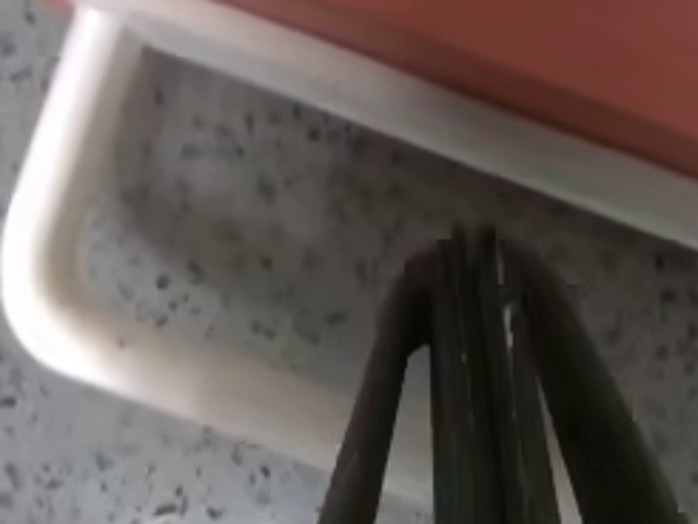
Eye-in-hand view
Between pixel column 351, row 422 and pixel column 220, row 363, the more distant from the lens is pixel column 220, row 363.
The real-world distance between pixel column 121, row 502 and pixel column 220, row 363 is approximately 5.8 cm.
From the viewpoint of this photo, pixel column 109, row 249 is 17.4 cm away.
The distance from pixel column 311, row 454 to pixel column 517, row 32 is 6.8 cm.
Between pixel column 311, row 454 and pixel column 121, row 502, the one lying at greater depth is pixel column 121, row 502.
